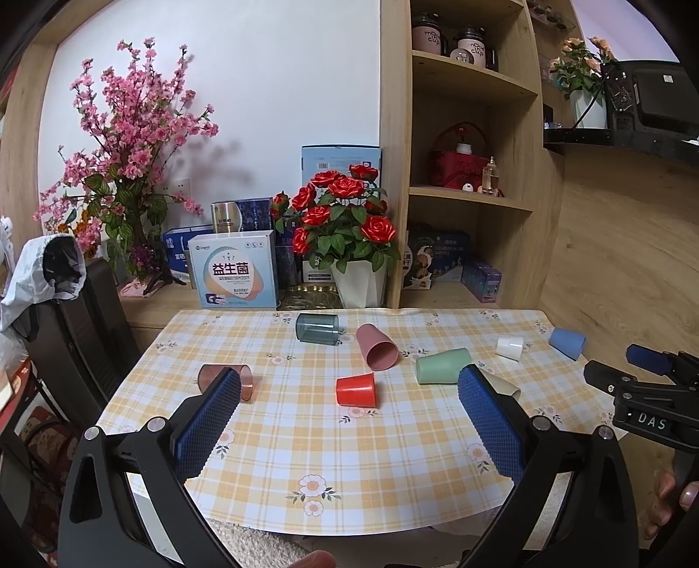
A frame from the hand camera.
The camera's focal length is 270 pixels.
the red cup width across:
7 cm
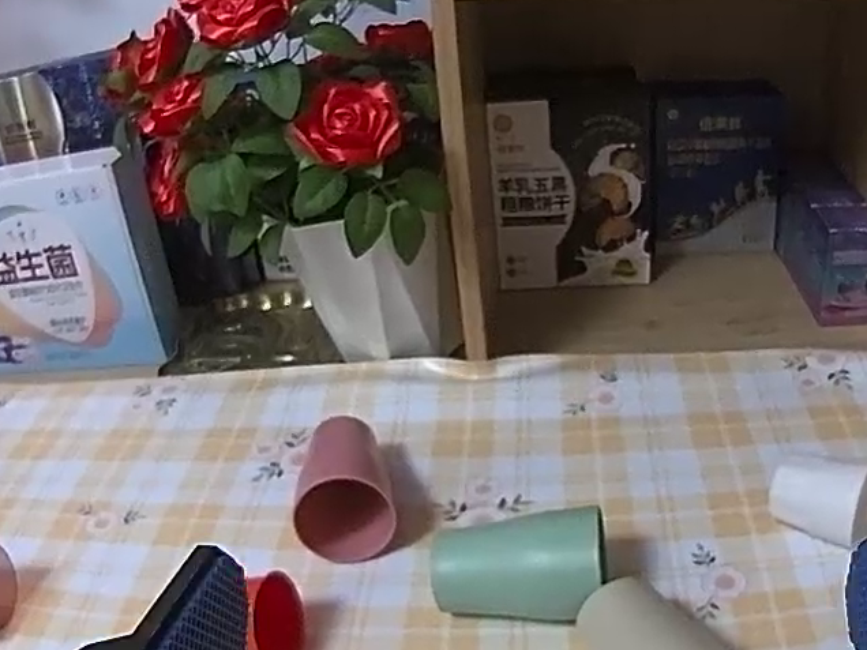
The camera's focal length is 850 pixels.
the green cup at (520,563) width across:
7 cm
